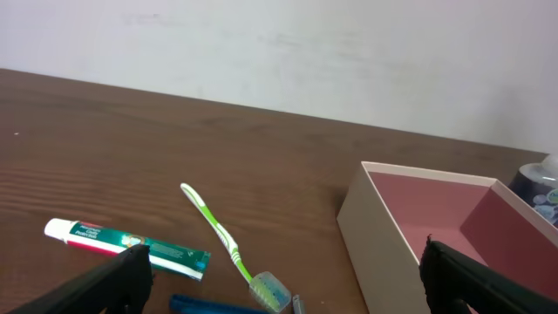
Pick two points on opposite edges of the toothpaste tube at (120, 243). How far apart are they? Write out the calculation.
True size ≈ 14.8 cm
Opposite edges: (47, 223), (205, 267)
Size in pixels = √((205 − 47)² + (267 − 223)²) = 164 px
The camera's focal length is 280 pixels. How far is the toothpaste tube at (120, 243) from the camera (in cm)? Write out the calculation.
Depth = focal length × true size / size in pixels = 280 × 14.8 / 164 = 25.3 cm
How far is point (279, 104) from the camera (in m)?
0.615
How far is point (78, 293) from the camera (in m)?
0.063
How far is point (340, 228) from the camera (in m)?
0.356
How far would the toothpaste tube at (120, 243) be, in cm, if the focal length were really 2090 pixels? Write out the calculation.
Depth = focal length × true size / size in pixels = 2090 × 14.8 / 164 = 188.6 cm
